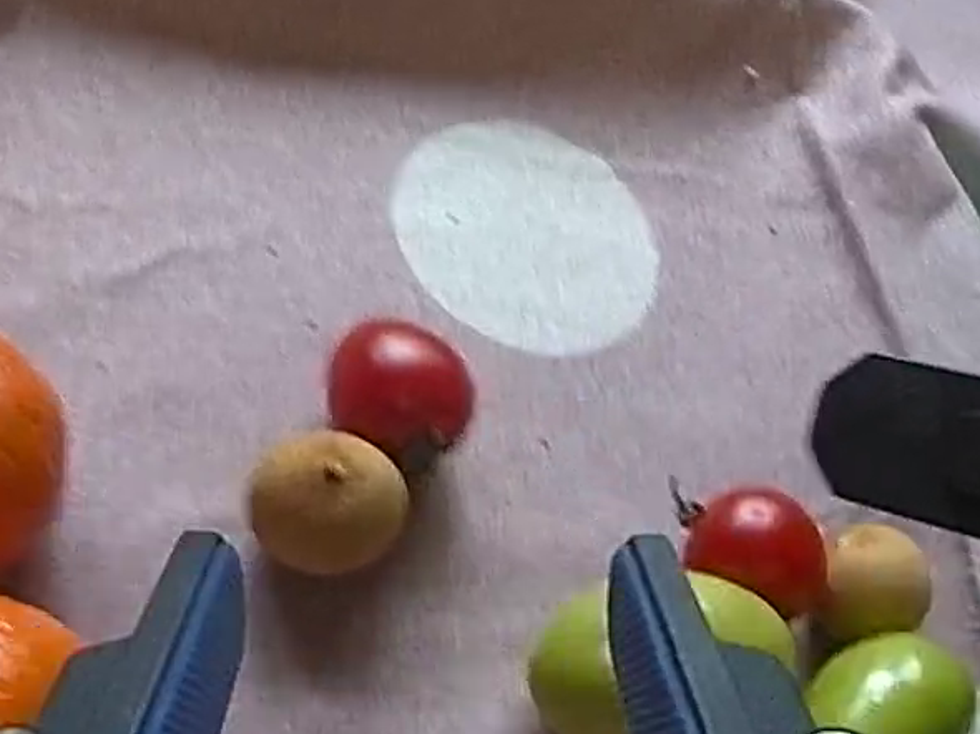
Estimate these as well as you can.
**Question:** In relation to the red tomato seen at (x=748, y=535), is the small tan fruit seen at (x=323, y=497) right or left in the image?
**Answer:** left

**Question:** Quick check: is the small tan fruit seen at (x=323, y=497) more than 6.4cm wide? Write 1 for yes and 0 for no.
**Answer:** 0

